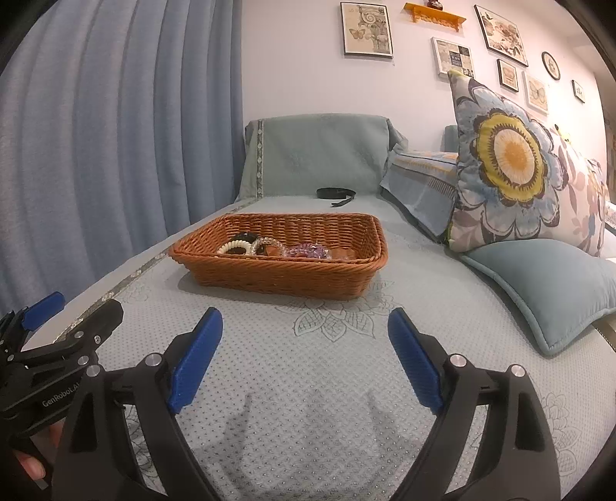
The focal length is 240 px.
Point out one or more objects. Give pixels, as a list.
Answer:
- plain teal cushion [546, 291]
- cream bracelet [234, 245]
- purple bracelet [308, 251]

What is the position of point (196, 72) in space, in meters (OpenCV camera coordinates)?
(-0.456, -0.736, 0.694)

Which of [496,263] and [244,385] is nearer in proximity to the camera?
[244,385]

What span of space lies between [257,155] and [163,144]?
58.5cm

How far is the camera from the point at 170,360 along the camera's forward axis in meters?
0.068

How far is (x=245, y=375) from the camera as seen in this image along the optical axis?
17.8cm

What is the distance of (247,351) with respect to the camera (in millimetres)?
206

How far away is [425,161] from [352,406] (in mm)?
757

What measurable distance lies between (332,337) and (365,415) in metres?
0.092

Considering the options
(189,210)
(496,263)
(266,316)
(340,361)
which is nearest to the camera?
(340,361)

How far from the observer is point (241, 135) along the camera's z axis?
1291 millimetres

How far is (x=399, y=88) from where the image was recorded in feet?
3.598

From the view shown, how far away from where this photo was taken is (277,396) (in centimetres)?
15.9

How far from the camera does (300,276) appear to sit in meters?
0.262

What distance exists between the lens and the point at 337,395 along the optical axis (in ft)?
0.518

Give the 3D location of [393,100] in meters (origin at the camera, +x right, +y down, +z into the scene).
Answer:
(0.515, -0.886, 1.133)

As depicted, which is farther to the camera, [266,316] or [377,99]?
[377,99]

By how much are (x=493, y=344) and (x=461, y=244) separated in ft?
0.789
